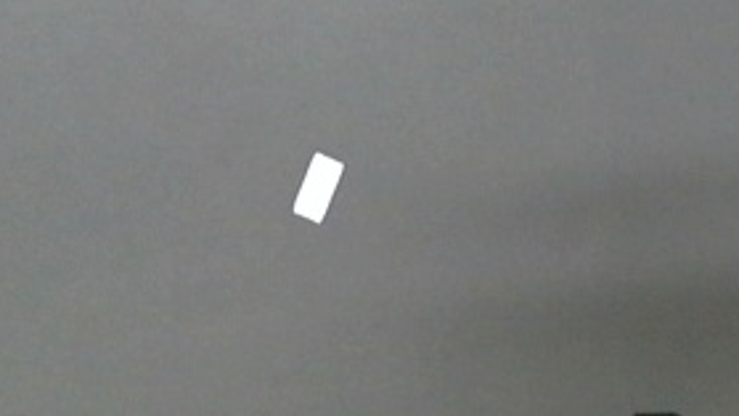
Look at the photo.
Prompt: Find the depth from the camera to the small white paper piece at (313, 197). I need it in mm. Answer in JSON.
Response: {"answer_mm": 580}

